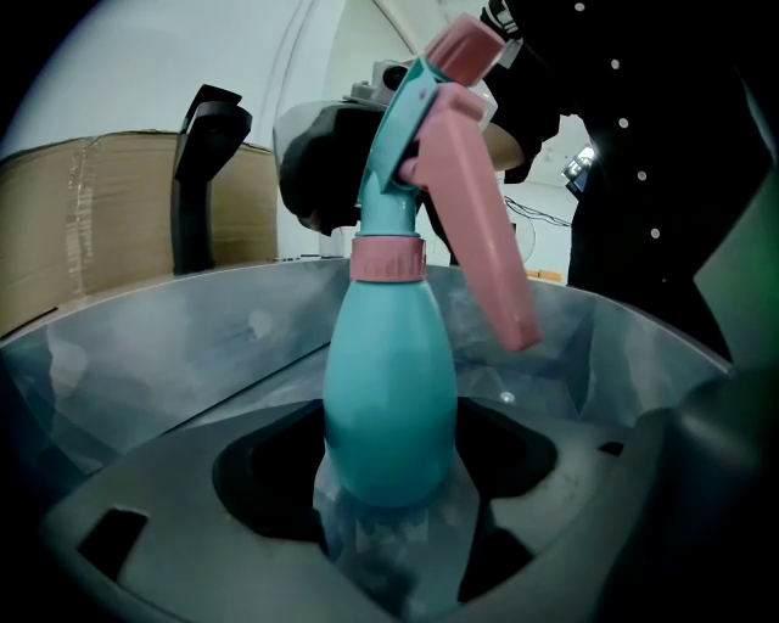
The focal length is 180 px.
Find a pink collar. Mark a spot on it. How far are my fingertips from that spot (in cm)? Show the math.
Where the fingertips would meet: pixel (402, 394), depth ≈ 11.0 cm
Pink collar: pixel (387, 259), depth ≈ 6.0 cm
Ahead = object depth - fingertip depth = 6.0 - 11.0 = -5.0 cm
Right of the fingertips ≈ -0.9 cm
Down from the fingertips ≈ -7.0 cm
Straight-line distance = √(ahead² + right² + down²) = √((-5.0)² + (-0.9)² + (-7.0)²) = 8.6 cm
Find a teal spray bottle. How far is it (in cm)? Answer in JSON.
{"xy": [387, 402], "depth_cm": 5.9}
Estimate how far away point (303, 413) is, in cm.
6.3
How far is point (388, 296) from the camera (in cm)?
6.1
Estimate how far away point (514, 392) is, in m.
0.179
